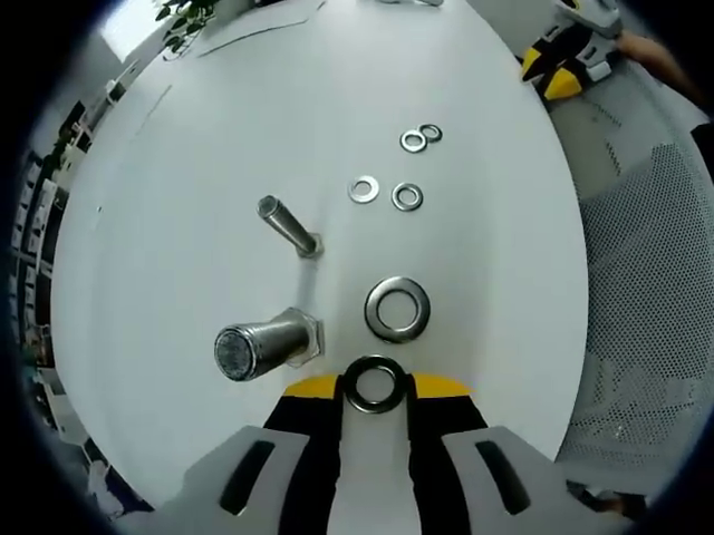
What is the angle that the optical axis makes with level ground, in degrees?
79 deg
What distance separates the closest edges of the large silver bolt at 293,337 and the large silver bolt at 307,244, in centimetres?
3.0 cm
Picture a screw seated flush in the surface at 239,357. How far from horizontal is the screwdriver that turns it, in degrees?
85 deg
